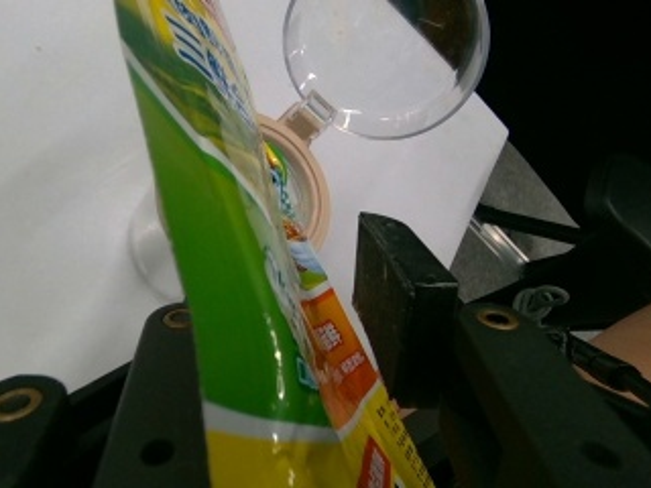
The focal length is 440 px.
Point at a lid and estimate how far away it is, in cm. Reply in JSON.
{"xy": [385, 62], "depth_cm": 18.2}
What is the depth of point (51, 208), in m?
0.243
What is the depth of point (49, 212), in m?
0.242
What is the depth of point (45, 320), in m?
0.228
